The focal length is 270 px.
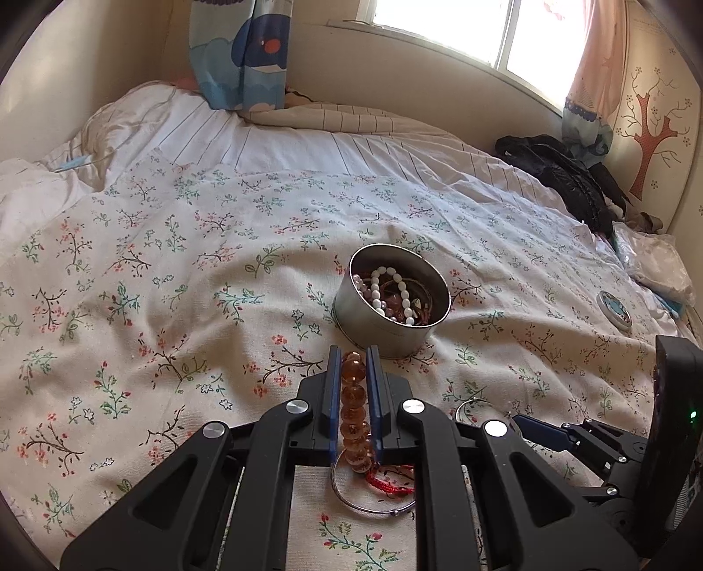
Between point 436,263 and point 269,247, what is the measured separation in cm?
18.8

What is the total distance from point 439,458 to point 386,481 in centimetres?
12.0

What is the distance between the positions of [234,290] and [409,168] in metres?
0.558

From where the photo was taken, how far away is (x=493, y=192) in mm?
605

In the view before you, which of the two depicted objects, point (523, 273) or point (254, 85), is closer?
point (523, 273)

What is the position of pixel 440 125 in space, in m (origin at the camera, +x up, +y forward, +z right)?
(0.655, 0.921, 0.375)

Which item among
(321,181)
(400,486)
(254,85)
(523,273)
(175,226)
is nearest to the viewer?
(400,486)

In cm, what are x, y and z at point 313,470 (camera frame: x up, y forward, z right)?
(-11.5, 14.0, -2.2)

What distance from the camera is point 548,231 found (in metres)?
0.513

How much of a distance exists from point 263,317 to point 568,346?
0.340 m

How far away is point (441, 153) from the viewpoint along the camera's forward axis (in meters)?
0.702

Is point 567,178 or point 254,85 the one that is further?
point 567,178

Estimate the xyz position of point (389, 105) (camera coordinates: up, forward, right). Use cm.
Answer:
(69.1, 86.1, 15.3)

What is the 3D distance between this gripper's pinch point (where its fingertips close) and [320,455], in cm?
6.7

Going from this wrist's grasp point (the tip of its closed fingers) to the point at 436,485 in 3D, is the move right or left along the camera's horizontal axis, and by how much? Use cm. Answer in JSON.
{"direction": "right", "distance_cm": 2.1}

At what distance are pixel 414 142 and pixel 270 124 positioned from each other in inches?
17.47

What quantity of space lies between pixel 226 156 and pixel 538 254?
25.49 inches

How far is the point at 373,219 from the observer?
37.1cm

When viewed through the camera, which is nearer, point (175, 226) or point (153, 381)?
point (153, 381)

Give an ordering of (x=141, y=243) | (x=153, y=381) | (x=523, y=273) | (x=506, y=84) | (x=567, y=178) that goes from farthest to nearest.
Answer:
1. (x=506, y=84)
2. (x=567, y=178)
3. (x=523, y=273)
4. (x=141, y=243)
5. (x=153, y=381)

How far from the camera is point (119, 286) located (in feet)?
0.598

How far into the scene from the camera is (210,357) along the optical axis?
0.185 m

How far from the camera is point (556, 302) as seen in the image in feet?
1.006

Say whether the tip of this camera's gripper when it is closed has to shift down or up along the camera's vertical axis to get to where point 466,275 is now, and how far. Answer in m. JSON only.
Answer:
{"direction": "up", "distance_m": 0.048}

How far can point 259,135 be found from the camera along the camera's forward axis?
0.625 metres

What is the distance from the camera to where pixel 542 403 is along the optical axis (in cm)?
19.5

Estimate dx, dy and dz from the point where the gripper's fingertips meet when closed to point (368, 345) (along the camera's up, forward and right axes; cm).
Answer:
(-1.4, 9.0, 1.6)
